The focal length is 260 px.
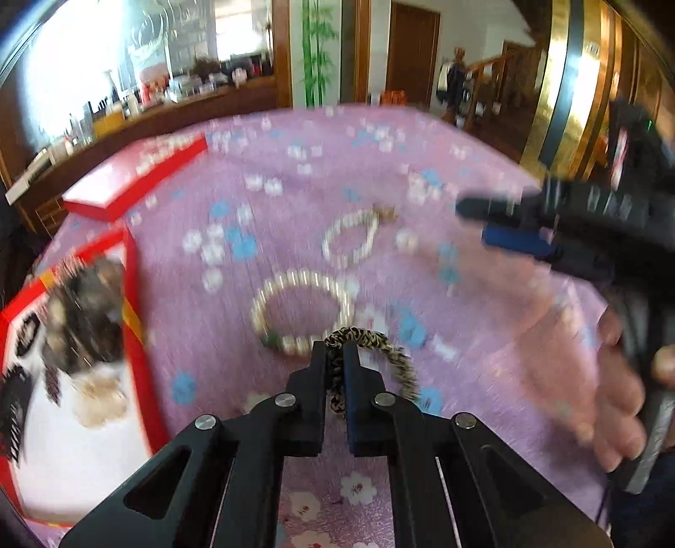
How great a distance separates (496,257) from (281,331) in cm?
20.7

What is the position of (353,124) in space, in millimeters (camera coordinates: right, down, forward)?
(37, -326, 467)

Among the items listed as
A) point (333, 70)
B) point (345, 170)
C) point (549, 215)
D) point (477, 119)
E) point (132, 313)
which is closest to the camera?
point (549, 215)

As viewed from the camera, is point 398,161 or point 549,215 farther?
point 398,161

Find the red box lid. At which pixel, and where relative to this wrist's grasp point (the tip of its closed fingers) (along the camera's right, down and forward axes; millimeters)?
[126,181], offset (-306, -182, 135)

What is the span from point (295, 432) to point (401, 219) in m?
0.224

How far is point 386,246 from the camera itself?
22.2 centimetres

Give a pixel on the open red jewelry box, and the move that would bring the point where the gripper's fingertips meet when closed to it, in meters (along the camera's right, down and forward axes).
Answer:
(135, 337), offset (-0.140, 0.004, 0.008)

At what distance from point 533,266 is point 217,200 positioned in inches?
14.27

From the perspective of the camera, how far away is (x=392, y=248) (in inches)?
8.72

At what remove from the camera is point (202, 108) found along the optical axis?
544 mm

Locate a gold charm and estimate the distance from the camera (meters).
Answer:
(385, 213), 0.254 meters

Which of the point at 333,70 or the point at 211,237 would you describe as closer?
the point at 211,237

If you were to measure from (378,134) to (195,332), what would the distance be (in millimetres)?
451

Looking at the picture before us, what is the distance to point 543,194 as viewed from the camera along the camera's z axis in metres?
0.087

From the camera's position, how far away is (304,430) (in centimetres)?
7.0

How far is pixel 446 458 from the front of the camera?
0.062 metres

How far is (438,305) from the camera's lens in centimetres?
18.2

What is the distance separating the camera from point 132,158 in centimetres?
32.5

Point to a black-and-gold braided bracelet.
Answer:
(381, 346)

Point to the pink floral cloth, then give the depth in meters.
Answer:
(295, 189), 0.284 meters

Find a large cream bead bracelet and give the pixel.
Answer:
(302, 310)

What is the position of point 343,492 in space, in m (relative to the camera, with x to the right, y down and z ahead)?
(0.004, 0.111, 0.103)
